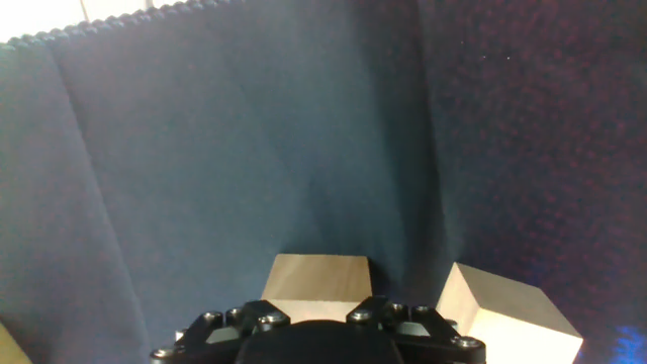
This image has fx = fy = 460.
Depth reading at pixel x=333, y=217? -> 28.7 cm
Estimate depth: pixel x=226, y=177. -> 28.4 cm
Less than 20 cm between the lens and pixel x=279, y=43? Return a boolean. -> False
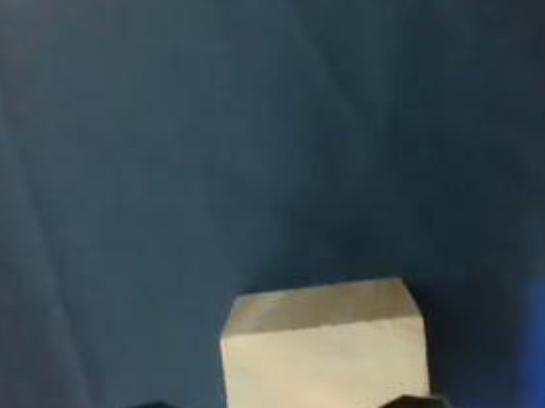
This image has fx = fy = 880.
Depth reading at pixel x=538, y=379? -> 30.8 cm
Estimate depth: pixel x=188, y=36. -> 30.4 cm
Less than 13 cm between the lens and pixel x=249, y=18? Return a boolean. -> False
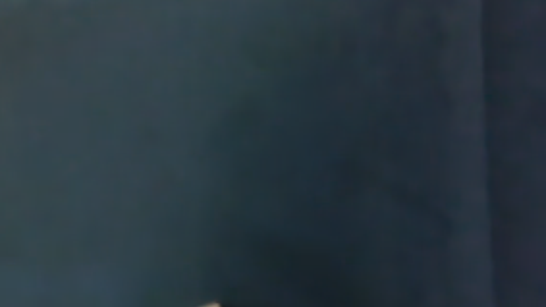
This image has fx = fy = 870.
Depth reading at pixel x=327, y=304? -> 34.9 cm
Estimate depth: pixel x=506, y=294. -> 35.2 cm
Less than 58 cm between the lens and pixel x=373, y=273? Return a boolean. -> True
